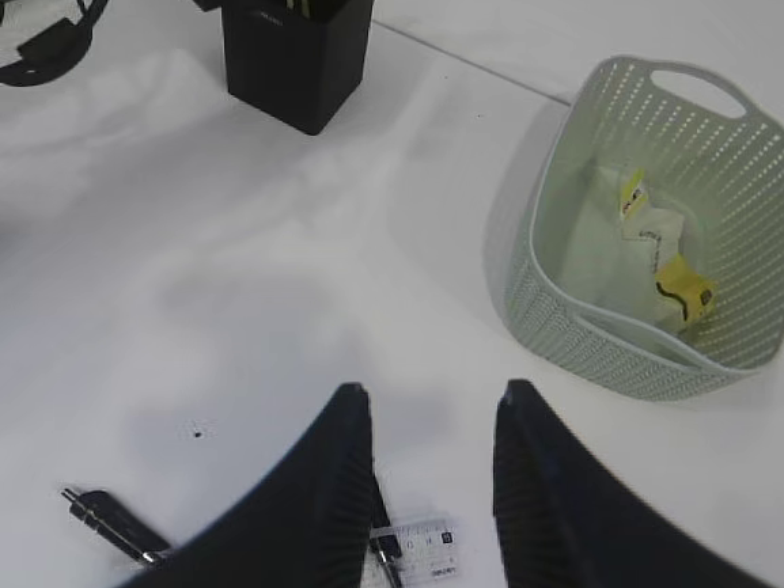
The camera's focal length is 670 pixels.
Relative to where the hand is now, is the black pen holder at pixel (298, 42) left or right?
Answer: Left, as far as I can tell.
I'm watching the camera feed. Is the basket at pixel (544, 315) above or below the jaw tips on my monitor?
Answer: In the photo, the basket at pixel (544, 315) is above the jaw tips.
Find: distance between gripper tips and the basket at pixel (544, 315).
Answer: About 25.7 centimeters.
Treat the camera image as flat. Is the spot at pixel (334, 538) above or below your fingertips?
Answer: In the camera image, the spot at pixel (334, 538) is below the fingertips.
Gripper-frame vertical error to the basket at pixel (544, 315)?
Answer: Move the gripper 10.8 centimeters down.
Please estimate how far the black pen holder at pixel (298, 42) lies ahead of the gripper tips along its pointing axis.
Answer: 33.2 centimeters along the approach axis.
